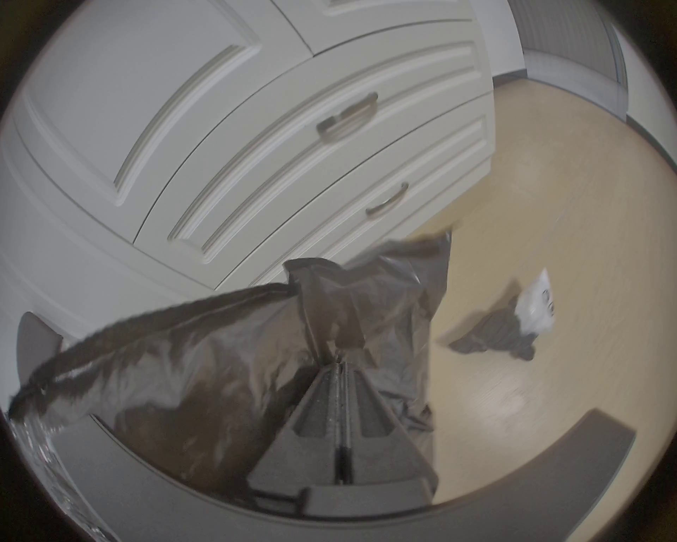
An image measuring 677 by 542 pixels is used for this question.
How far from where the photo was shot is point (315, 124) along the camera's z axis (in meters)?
0.216

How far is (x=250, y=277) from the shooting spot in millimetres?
357

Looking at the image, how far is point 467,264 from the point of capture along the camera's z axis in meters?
0.369

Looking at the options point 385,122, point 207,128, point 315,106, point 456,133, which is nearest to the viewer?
point 207,128

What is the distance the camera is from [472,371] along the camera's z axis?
0.270 meters

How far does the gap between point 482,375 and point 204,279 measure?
566mm

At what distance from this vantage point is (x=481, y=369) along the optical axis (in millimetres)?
262

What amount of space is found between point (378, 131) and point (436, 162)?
170 millimetres

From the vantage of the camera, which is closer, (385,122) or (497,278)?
(385,122)

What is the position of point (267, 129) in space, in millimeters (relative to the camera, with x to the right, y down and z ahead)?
(-96, -192, 198)

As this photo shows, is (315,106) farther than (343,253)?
No

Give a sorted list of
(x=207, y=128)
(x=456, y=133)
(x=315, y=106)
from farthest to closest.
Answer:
(x=456, y=133)
(x=315, y=106)
(x=207, y=128)

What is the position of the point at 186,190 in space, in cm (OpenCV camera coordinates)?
(-21.8, -11.7, 20.1)

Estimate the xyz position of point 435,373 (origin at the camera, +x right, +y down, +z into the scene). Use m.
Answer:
(0.190, 0.198, 0.303)

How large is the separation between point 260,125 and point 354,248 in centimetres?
30.2

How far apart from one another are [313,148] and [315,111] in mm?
54

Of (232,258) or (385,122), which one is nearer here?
(385,122)

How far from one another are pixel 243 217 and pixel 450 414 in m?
0.507

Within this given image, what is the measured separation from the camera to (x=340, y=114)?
0.705 ft

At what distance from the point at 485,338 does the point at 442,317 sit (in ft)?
0.413

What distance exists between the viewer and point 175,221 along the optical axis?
0.220 metres

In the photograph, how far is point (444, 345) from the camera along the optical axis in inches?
12.62

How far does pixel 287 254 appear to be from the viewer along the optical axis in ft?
1.172
